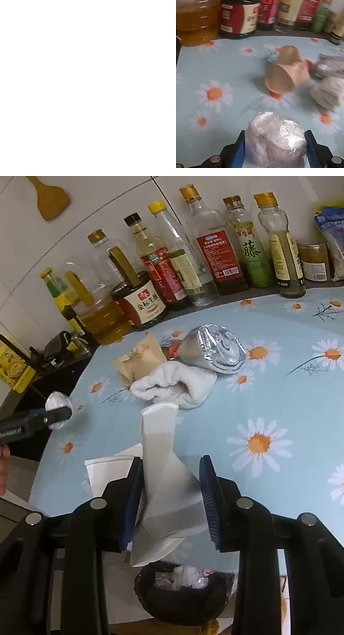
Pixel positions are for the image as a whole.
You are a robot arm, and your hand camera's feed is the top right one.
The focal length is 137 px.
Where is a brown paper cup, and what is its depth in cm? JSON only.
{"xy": [286, 76], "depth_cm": 19.7}
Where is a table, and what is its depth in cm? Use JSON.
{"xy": [224, 67], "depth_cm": 24.5}
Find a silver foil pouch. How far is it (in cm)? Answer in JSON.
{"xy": [335, 64], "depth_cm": 24.2}
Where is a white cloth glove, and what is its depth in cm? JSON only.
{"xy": [332, 92], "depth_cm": 19.5}
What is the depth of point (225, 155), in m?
0.08
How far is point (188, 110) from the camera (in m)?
0.18
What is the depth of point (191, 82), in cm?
20.8
